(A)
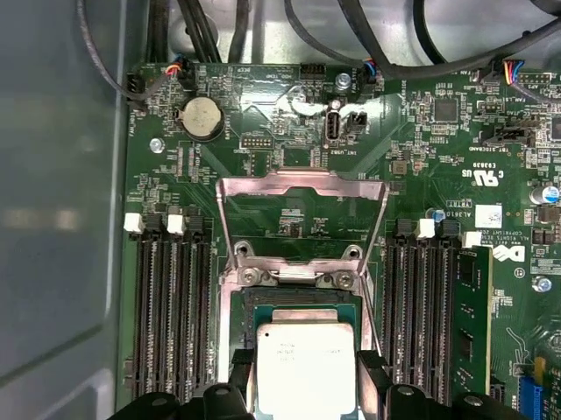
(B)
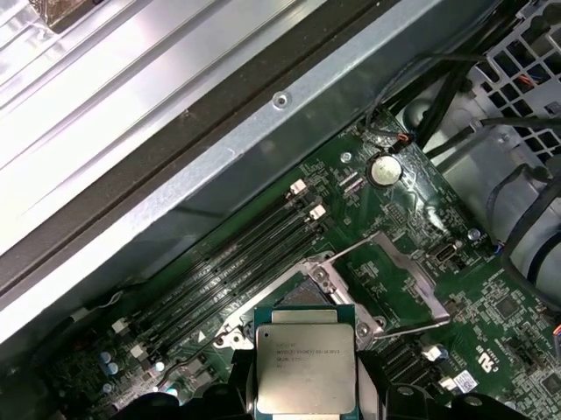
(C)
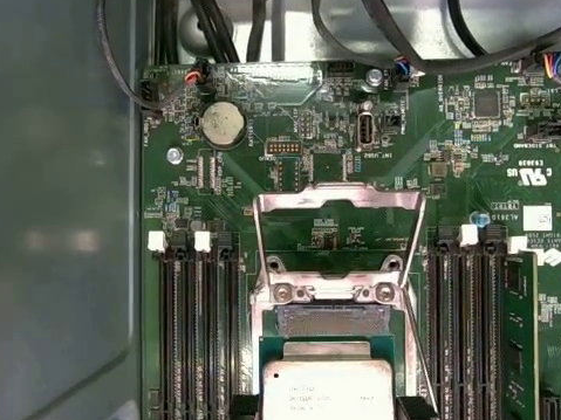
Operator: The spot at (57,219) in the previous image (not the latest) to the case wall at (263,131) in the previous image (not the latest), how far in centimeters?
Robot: 5.9 cm
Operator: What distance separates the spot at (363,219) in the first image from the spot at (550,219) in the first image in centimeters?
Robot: 8.9 cm
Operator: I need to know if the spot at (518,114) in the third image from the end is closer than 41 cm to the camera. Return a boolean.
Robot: true
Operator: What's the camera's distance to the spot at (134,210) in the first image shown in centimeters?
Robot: 17.8 cm
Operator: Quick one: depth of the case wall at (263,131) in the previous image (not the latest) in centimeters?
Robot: 9.1 cm
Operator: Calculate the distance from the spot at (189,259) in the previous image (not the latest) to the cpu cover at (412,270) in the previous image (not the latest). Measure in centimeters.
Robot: 15.1 cm
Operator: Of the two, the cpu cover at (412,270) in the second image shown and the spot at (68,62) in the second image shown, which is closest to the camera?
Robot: the cpu cover at (412,270) in the second image shown
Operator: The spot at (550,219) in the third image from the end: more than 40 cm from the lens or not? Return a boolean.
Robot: false
